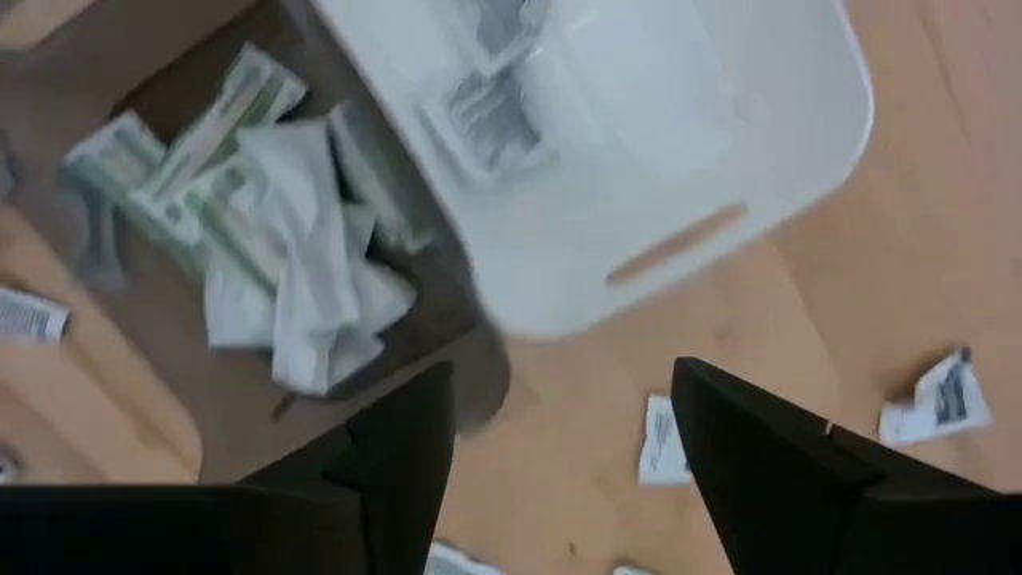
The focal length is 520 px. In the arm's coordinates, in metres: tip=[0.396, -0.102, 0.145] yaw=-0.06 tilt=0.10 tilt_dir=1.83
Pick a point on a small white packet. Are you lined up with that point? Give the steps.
Small white packet: pixel (949, 409)
Where the gripper would land: (545, 261)
Gap right in the image ≈ 0.213 m
Gap up in the image ≈ -0.081 m
Image right, in the arm's axes = (cos(yaw), sin(yaw)) = (cos(-0.06), sin(-0.06)) = (0.998, -0.060)
Image up, in the arm's axes = (-sin(yaw), cos(yaw)) = (0.060, 0.998)
Move = gap right · image right + gap up · image up = 0.213 · (0.998, -0.060) + (-0.081) · (0.060, 0.998) = (0.208, -0.094) m
Target = tip + move = (0.396, -0.102) + (0.208, -0.094) = (0.604, -0.196) m
Length of the move = √(0.208² + (-0.094)²) = 0.228 m
Lined up (within 0.02 m)? 0.228 ≥ 0.02, so no
